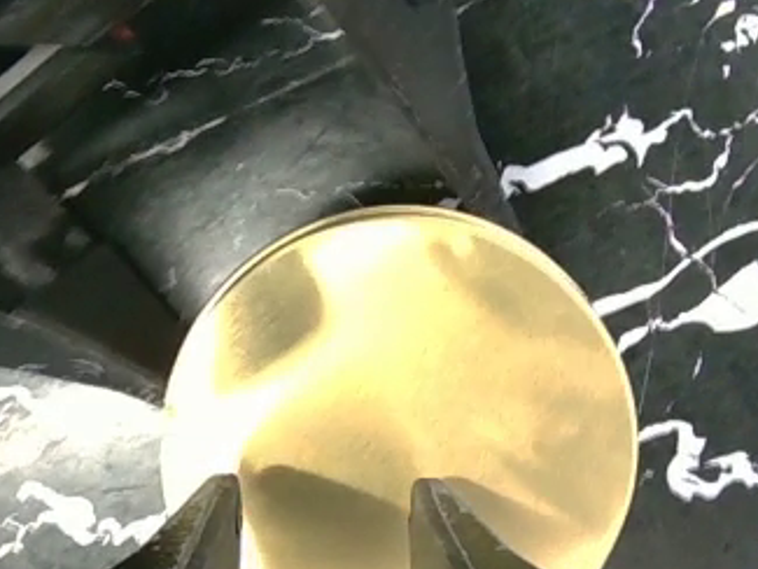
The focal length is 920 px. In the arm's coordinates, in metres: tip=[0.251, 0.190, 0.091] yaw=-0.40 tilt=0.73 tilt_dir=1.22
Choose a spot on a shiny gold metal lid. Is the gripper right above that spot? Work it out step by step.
Shiny gold metal lid: pixel (402, 343)
Going straight down, the gripper lands at: (327, 482)
Offset right in the picture: about 0.013 m
Offset up in the picture: about 0.024 m
Picture right, in the arm's axes = (cos(yaw), sin(yaw)) = (cos(-0.40), sin(-0.40)) = (0.921, -0.389)
Picture up, in the arm's axes = (-sin(yaw), cos(yaw)) = (0.389, 0.921)
Move = offset right * picture right + offset up * picture up = 0.013 * (0.921, -0.389) + 0.024 * (0.389, 0.921) = (0.021, 0.017) m
New position = tip + move = (0.251, 0.190) + (0.021, 0.017) = (0.272, 0.207) m
Distance to move = sqrt(0.021^2 + 0.017^2) = 0.027 m
Lined up (within 0.02 m)? 0.027 >= 0.02, so no
